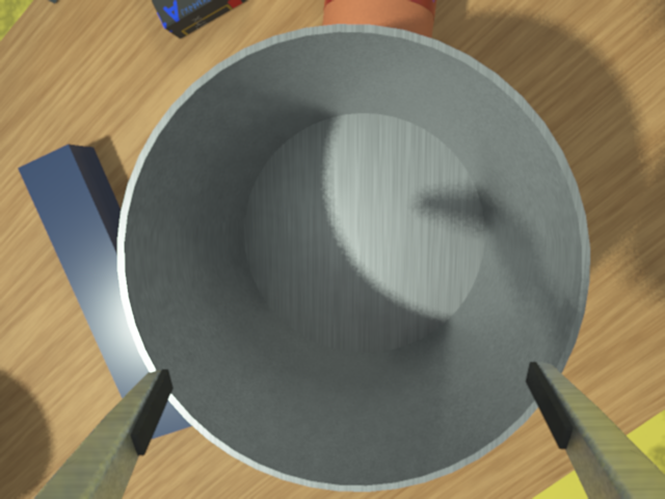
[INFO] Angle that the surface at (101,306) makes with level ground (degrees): 0
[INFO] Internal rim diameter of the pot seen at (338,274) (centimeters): 13.0
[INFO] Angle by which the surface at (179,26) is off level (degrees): 89
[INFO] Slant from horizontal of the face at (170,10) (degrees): 0
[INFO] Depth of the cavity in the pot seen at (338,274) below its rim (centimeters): 9.1
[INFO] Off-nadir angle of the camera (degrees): 11
